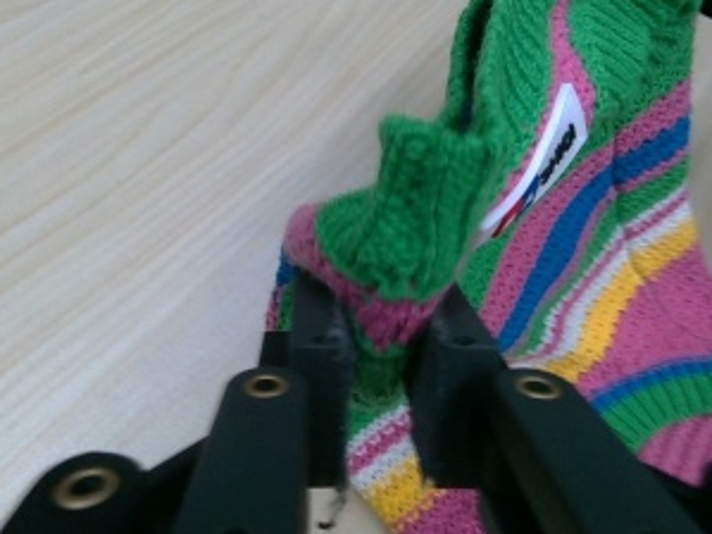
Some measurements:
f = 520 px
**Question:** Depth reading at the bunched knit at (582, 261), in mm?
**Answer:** 214 millimetres

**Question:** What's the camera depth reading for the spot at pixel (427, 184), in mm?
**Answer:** 79 millimetres

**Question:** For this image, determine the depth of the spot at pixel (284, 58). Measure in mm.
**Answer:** 282 millimetres

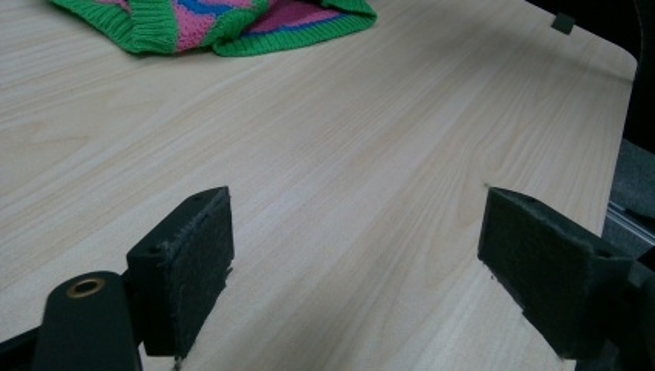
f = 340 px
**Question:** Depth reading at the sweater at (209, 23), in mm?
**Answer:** 209 millimetres

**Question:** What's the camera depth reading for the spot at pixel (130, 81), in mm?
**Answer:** 191 millimetres

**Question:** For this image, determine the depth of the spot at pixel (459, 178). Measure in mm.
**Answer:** 198 millimetres

